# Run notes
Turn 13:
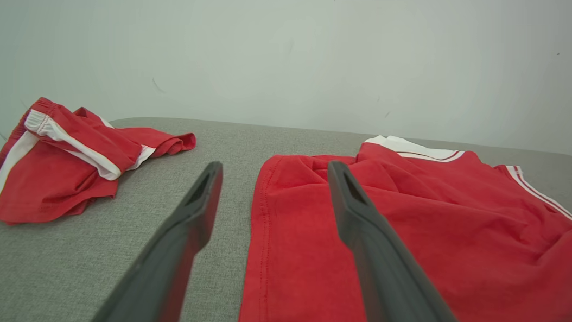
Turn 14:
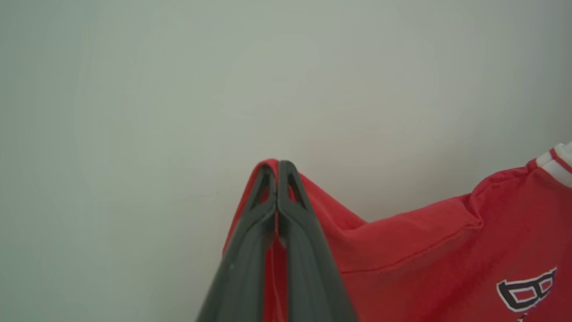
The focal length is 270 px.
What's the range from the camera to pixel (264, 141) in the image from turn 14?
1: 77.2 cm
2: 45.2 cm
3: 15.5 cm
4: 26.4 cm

4

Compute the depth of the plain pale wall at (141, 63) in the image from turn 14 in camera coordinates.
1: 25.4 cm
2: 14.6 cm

1

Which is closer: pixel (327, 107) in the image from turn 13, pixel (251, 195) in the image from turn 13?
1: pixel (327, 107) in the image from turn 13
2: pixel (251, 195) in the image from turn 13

2

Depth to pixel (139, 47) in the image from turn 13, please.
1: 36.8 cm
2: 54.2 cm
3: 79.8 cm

2

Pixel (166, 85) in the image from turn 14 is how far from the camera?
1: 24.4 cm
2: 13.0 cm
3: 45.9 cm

1

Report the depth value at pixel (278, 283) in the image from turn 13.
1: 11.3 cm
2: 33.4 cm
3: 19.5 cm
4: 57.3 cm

3

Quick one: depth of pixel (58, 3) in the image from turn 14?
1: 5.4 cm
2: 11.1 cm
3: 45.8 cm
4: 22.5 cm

4

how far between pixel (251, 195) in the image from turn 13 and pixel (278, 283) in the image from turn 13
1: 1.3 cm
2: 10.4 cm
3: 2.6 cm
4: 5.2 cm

2

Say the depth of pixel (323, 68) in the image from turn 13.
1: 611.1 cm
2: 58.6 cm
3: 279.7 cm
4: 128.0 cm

2

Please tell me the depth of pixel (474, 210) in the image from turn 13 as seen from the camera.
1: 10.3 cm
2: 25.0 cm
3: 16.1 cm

2

